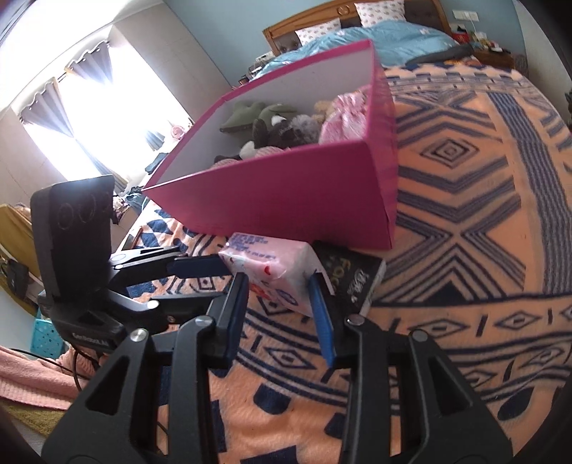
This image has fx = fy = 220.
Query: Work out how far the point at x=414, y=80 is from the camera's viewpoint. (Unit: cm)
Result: 27.3 centimeters.
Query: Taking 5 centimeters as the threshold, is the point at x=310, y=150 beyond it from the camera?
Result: Yep.
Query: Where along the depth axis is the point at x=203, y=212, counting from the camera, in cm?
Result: 23.4 centimeters.
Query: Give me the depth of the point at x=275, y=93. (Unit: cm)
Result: 31.9 centimeters.
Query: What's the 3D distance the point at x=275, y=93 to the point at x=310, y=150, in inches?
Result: 11.0 inches.
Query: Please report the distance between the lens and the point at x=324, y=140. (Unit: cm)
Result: 21.7 centimeters.
